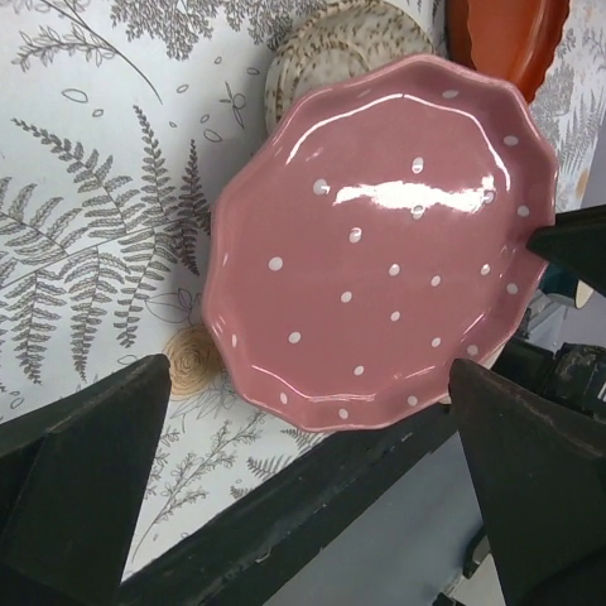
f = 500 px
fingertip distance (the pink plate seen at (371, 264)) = 110 mm
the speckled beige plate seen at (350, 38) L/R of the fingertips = right
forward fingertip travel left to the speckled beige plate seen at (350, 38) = 183 mm
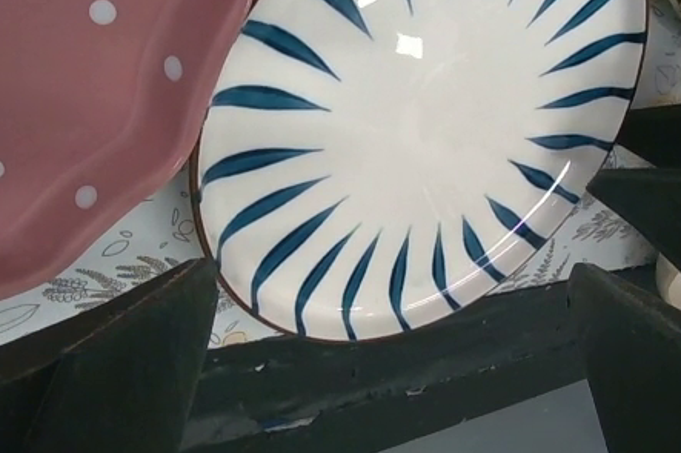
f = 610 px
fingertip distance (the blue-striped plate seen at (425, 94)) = 103 mm
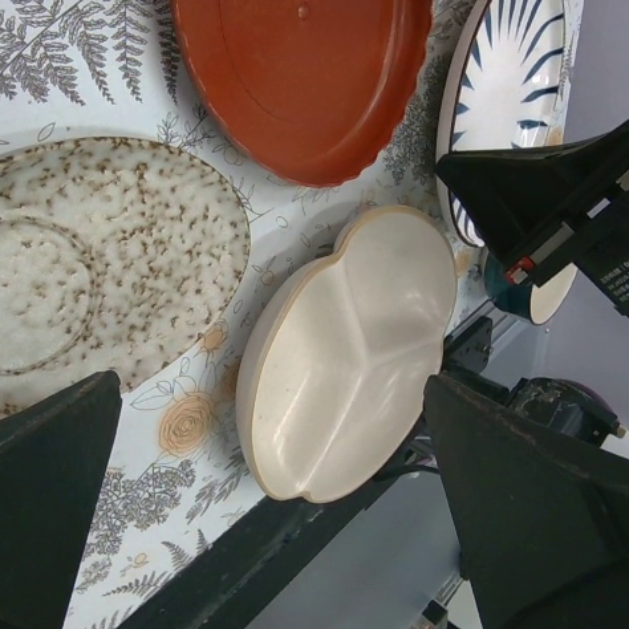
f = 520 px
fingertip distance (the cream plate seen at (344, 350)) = 194 mm
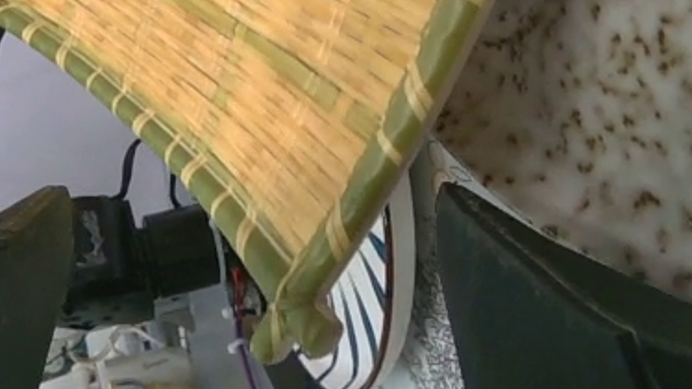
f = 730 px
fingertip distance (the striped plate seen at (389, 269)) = 93 mm
